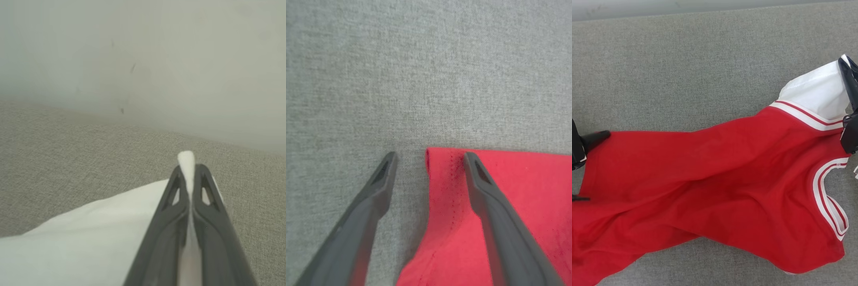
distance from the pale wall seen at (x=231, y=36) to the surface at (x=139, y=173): 242 millimeters
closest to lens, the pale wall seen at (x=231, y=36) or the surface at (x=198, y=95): the pale wall seen at (x=231, y=36)
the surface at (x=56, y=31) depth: 460 millimeters
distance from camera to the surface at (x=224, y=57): 367 millimeters
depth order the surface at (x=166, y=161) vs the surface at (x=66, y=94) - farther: the surface at (x=66, y=94)
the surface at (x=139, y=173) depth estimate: 241 millimeters
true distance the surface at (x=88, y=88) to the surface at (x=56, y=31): 105 millimeters
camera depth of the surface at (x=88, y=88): 509 millimeters
